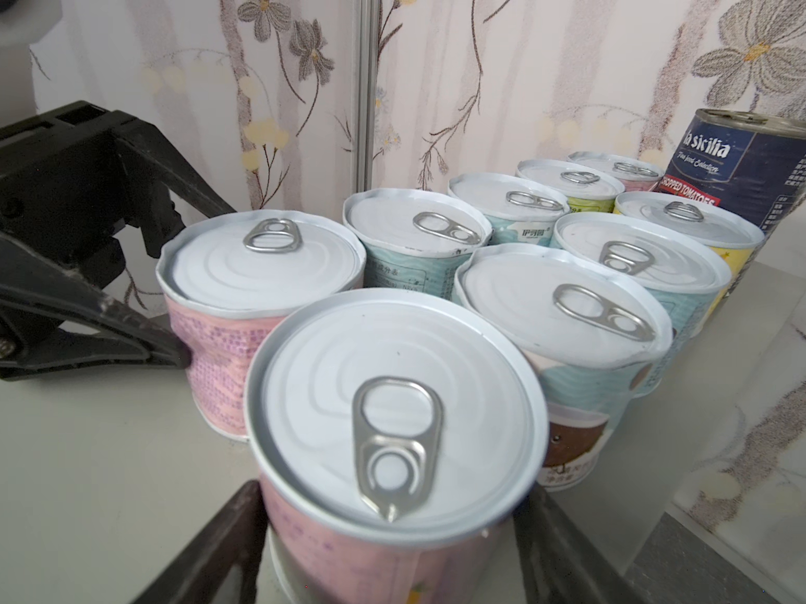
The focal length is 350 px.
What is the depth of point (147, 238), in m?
0.187
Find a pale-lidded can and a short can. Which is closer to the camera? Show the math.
Pale-lidded can: at (589, 327), depth ≈ 11.7 cm
Short can: at (589, 188), depth ≈ 24.7 cm
Comparison: 11.7 < 24.7
Closer: pale-lidded can
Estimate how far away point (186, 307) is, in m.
0.112
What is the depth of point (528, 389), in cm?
8.8
